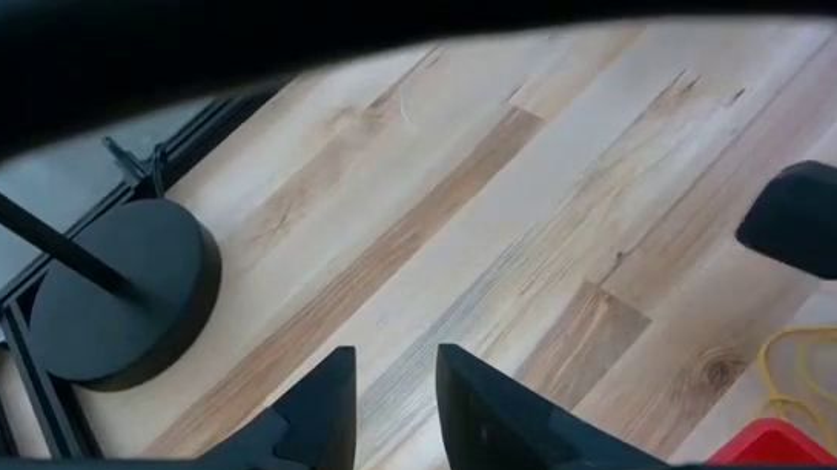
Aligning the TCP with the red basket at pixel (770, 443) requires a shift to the right.
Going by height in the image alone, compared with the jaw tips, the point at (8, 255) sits higher.
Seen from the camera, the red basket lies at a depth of 175 mm.
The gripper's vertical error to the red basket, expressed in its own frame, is 59 mm down.
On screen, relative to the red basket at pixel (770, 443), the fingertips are higher.
